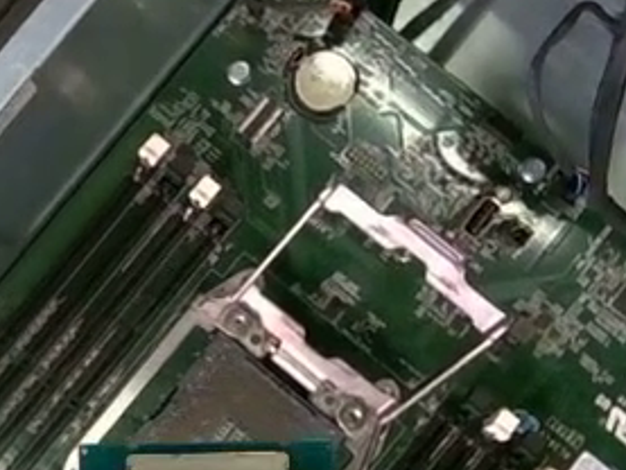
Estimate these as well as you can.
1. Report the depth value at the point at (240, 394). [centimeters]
28.6 centimeters
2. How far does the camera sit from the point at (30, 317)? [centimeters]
27.9 centimeters
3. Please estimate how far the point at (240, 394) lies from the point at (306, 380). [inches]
0.8 inches
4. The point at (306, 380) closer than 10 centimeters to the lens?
no
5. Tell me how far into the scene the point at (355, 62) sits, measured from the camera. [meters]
0.302 meters
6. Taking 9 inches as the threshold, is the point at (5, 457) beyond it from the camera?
yes
